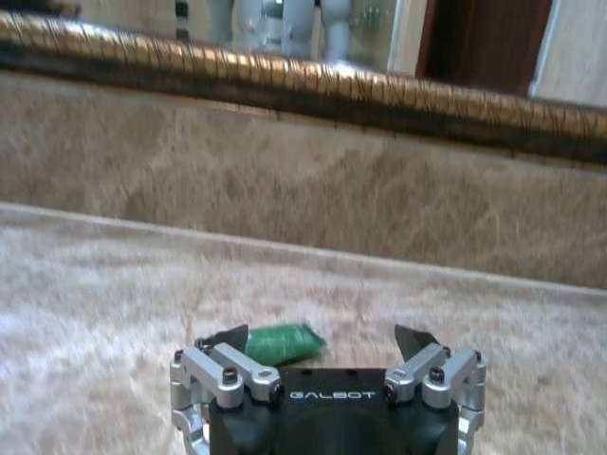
(1) In terms of distance from the camera, does the spot at 588,74 exceed the spot at 373,173?
A) No B) Yes
Solution: B
(2) Relative to the camera, is the spot at 456,102 farther off than the spot at 541,265?
A) Yes B) No
Solution: B
(3) Is the spot at 321,117 more than 20 centimetres from where the picture was taken?
A) No B) Yes
Solution: B
(4) Does the spot at 248,154 fall at a range of less than 20 centimetres from the camera?
A) No B) Yes
Solution: A
(5) how far is it the spot at 541,265 to the spot at 373,173
A) 25.8 centimetres B) 12.5 centimetres
Solution: A
(6) How far does the camera sit from the spot at 363,133?
A) 38.6 centimetres B) 25.1 centimetres
Solution: A
(7) I need the actual distance from the spot at 588,74 to the spot at 321,117, not the on-screen one.
A) 11.3 centimetres B) 60.6 centimetres C) 19.8 centimetres D) 34.6 centimetres
Solution: B
